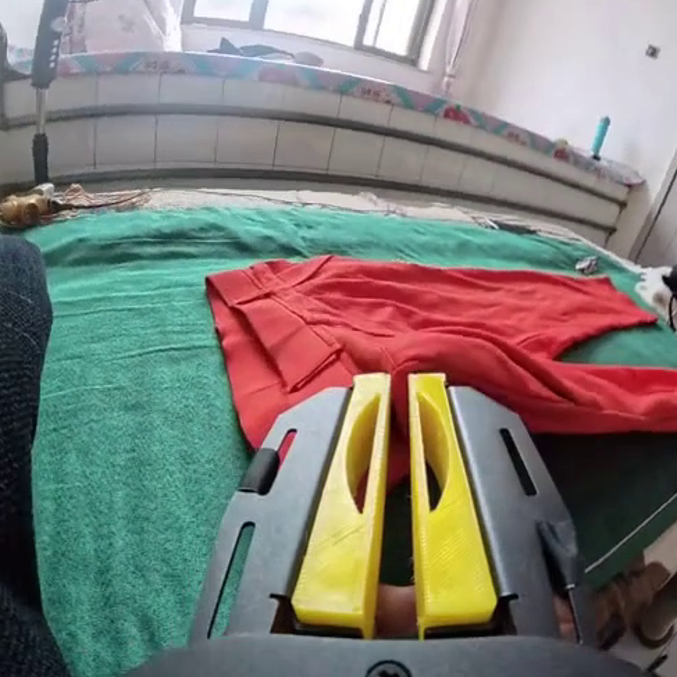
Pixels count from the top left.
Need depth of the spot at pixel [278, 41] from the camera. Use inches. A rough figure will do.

108 in

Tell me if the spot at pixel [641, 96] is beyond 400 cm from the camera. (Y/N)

N

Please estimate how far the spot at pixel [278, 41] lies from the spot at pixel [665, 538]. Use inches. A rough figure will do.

146 in

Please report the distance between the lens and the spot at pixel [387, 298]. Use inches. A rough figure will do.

20 in

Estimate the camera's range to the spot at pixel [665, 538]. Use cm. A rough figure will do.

26 cm

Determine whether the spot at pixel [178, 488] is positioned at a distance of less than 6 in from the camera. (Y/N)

N

